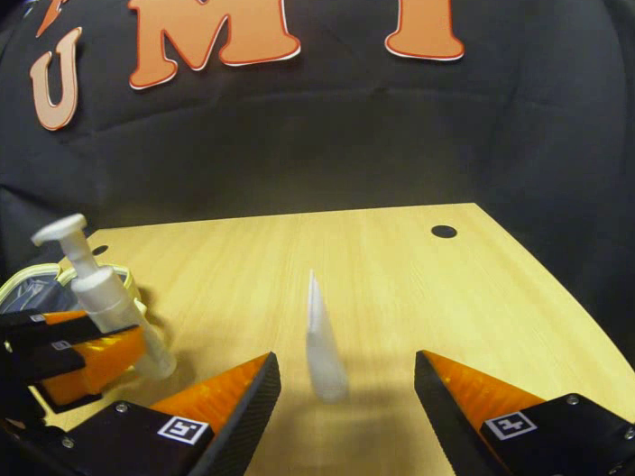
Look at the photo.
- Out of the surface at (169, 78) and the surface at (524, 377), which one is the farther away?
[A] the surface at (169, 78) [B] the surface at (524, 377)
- [A] the surface at (169, 78)
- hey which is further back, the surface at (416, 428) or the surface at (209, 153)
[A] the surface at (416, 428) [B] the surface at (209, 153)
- [B] the surface at (209, 153)
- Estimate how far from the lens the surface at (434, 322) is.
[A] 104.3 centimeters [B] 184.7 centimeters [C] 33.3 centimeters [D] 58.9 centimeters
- [C] 33.3 centimeters
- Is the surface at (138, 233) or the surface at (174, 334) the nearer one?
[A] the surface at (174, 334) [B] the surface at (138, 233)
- [A] the surface at (174, 334)
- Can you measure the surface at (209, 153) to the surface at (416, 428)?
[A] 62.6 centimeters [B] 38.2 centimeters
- [A] 62.6 centimeters
